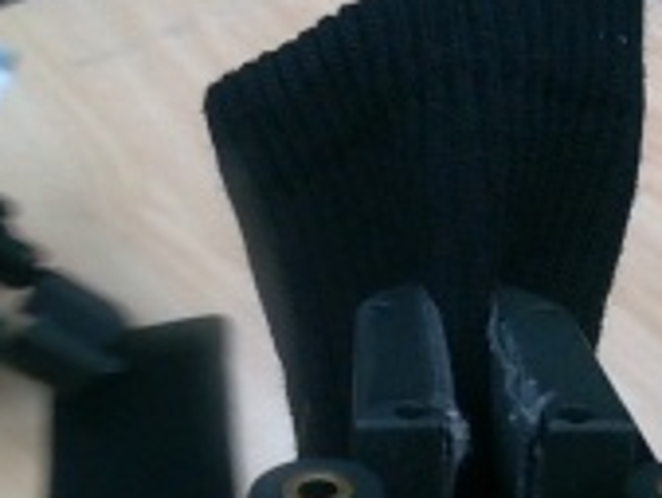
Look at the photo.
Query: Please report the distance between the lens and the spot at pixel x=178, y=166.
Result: 44 cm
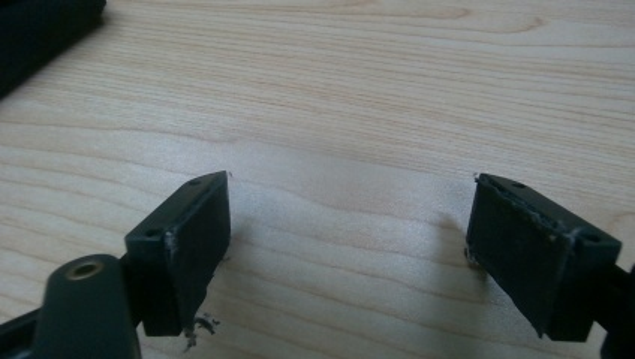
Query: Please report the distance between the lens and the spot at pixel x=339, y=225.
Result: 11 cm
